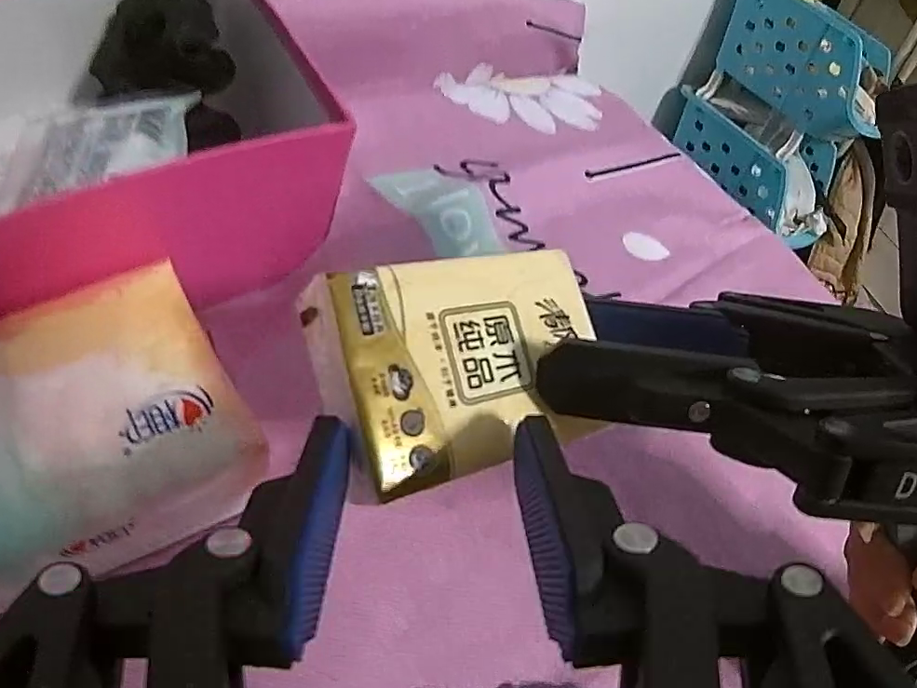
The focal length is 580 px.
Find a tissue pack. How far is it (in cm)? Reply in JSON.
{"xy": [424, 354], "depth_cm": 12.5}
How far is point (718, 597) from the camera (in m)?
0.07
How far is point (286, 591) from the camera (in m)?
0.07
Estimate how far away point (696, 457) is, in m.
0.26
